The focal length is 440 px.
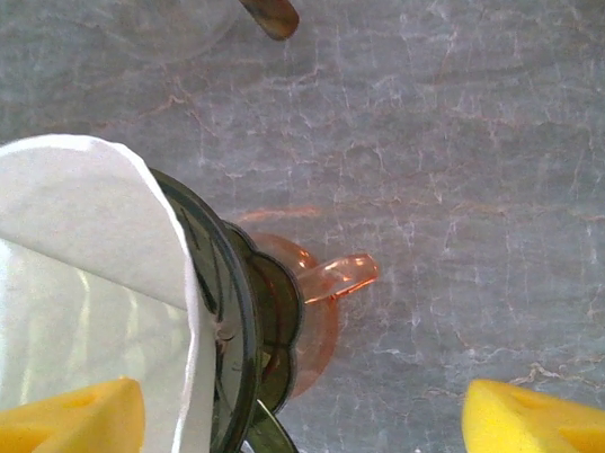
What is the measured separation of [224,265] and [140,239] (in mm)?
39

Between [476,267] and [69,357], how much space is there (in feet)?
0.694

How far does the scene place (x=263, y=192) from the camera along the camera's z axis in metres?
0.291

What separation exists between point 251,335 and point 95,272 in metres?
0.072

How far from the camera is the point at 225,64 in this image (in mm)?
311

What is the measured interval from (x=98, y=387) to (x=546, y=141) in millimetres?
265

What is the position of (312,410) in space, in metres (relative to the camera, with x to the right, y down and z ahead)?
(0.006, 0.111, 0.263)

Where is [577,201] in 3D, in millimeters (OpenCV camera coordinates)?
(157, -14, 250)

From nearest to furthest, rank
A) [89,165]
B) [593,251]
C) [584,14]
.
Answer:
[89,165]
[593,251]
[584,14]

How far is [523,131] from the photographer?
26.2cm

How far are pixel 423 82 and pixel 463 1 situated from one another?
59 millimetres

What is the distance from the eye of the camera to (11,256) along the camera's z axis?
0.139 meters

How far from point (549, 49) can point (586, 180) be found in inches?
3.29

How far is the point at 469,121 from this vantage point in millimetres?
270

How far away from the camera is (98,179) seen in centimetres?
12.7

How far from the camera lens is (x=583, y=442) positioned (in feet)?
0.228

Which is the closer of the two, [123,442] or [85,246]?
[123,442]

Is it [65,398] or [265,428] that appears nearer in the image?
[65,398]

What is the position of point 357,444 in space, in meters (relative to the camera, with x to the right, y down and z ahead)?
(0.032, 0.128, 0.255)

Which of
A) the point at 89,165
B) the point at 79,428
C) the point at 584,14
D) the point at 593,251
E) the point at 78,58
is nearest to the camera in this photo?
the point at 79,428

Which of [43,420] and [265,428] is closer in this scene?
[43,420]

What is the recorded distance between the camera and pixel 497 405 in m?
0.078

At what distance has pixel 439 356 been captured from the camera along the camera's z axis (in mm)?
253
